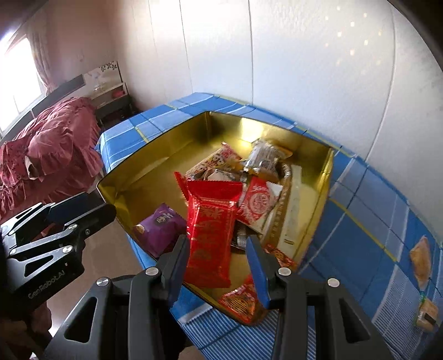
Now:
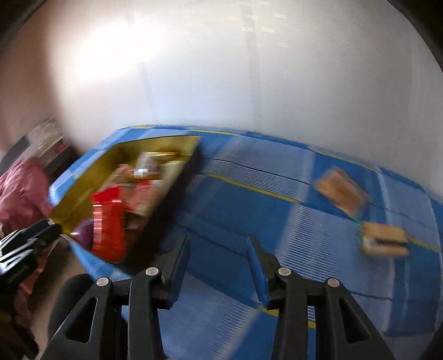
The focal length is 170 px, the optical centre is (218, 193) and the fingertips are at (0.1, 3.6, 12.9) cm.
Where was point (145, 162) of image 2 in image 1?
[264, 155]
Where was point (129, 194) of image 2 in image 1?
[240, 195]
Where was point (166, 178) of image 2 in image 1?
[291, 188]
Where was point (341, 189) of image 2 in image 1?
[424, 261]
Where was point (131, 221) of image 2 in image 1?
[239, 235]
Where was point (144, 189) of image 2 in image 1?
[260, 192]
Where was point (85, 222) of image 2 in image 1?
[160, 215]
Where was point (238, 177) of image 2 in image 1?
[359, 215]
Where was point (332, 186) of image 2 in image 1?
[420, 256]
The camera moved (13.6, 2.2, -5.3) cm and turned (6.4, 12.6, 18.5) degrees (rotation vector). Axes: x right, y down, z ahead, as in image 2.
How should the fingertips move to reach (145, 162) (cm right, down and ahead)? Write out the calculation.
In image 1: (264, 155)
Lens distortion: too large to triangulate
Depth: about 31.2 cm
Right of the camera: about -14.4 cm
Down from the camera: about -6.0 cm
From the fingertips = (right, down, depth) - fingertips = (-14.4, -6.0, 31.2) - (0.1, 3.6, 12.9) = (-14.5, -9.6, 18.3) cm
Between the fingers? no
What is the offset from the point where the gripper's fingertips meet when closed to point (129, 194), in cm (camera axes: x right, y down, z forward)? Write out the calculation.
In image 1: (240, 195)
Lens distortion: too large to triangulate
Depth: about 26.6 cm
Right of the camera: about -15.2 cm
Down from the camera: about 0.2 cm
From the fingertips = (right, down, depth) - fingertips = (-15.2, 0.2, 26.6) - (0.1, 3.6, 12.9) = (-15.3, -3.4, 13.7) cm
Between the fingers? no
